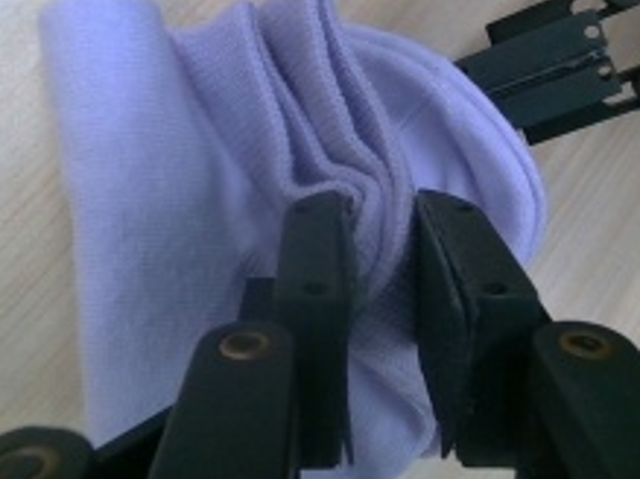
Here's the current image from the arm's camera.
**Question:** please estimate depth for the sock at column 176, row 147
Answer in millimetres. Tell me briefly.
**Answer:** Around 100 mm.

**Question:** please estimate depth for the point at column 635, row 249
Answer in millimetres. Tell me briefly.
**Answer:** Around 192 mm.

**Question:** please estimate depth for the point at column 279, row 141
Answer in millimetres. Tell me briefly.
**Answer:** Around 96 mm.

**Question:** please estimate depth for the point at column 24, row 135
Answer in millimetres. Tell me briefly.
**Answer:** Around 117 mm.

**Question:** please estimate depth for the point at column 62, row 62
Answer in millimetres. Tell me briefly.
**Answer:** Around 113 mm.

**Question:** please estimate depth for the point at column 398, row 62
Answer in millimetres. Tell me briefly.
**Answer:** Around 110 mm.

